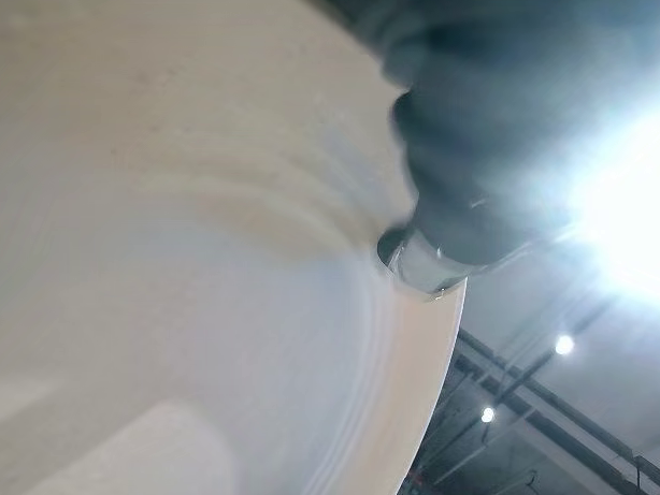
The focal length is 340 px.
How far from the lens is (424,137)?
0.362 feet

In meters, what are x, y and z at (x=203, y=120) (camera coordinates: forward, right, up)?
(0.169, -0.061, 0.061)

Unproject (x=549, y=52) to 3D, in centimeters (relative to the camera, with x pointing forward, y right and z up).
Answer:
(7.9, 5.1, 4.5)

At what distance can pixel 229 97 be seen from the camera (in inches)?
6.79

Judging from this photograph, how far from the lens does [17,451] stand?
0.14 m

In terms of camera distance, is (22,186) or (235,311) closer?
(22,186)

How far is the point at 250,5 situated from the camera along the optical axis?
16.3cm

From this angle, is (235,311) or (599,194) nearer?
(599,194)

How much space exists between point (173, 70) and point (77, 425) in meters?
0.17

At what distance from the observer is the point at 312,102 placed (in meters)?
0.19

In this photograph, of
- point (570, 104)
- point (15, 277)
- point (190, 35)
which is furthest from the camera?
point (190, 35)

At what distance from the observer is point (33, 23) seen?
0.390ft

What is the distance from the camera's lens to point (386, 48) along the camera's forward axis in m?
0.10

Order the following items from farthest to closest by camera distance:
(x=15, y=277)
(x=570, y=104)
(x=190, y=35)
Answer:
(x=190, y=35) → (x=15, y=277) → (x=570, y=104)

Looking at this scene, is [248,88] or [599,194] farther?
[248,88]

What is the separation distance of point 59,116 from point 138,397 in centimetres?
14.1

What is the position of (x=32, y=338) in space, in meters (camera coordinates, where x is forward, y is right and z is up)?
(0.147, -0.127, -0.039)

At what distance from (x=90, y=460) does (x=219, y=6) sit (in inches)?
8.84

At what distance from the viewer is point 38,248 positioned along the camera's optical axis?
142 mm

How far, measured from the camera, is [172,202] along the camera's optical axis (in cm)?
17.4

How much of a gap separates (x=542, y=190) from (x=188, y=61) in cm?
15.4
